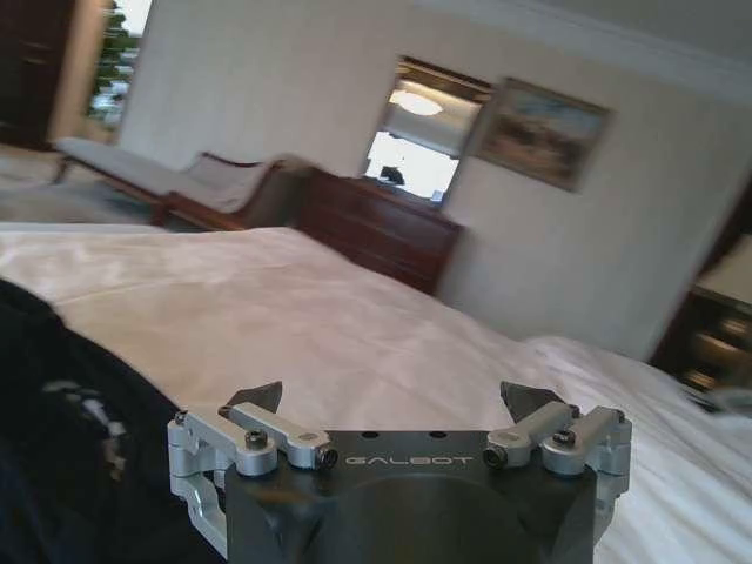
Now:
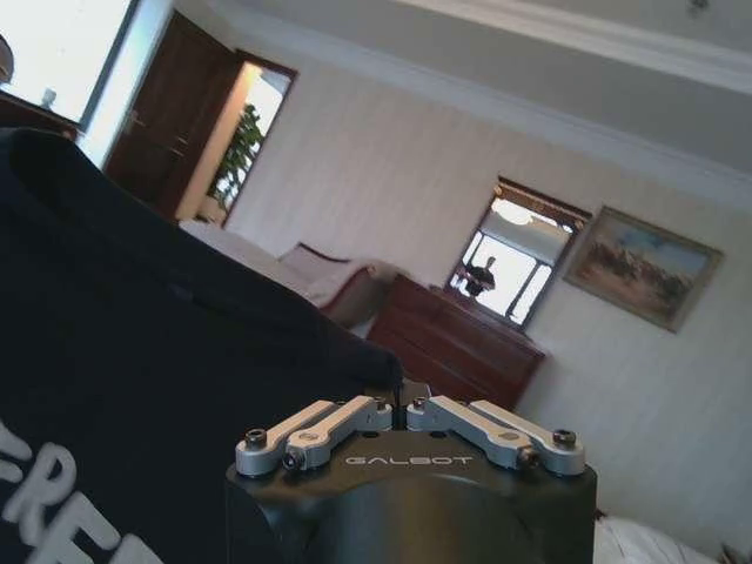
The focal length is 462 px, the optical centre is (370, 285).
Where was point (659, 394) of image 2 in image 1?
[565, 250]
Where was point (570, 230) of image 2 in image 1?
[477, 106]
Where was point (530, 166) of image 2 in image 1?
[431, 41]
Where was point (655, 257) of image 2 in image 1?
[554, 123]
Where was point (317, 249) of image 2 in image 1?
[223, 157]
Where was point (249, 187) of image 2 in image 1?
[135, 100]
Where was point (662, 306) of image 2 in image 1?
[562, 168]
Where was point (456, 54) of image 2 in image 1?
out of view
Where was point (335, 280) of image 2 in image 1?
[247, 183]
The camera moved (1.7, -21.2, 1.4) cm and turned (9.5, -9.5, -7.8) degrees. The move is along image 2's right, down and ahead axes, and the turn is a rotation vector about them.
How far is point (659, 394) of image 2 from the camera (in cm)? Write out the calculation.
In image 1: (565, 250)
Lens distortion: small
Corrected for the turn = (565, 250) rotated by (-9.5, 9.5, 7.8) degrees = (662, 362)
Disparity in y = 362 - 394 = -32 px
Pixels from centre = 362 - 285 = 77 px
Depth = (focal length * move down - pixels from centre * move ahead) / disparity = (462 * (-21.2) - 77 * 1.4) / (-32) = (-9794.4 - 107.8) / (-32) = -9902.2 / (-32) = 309.4 cm
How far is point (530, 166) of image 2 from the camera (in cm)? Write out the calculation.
In image 1: (431, 41)
Lens distortion: small
Corrected for the turn = (431, 41) rotated by (-9.5, 9.5, 7.8) degrees = (531, 139)
Disparity in y = 139 - 166 = -27 px
Pixels from centre = 139 - 285 = -146 px
Depth = (focal length * move down - pixels from centre * move ahead) / disparity = (462 * (-21.2) - (-146) * 1.4) / (-27) = (-9794.4 - (-204.4)) / (-27) = -9590 / (-27) = 355.2 cm
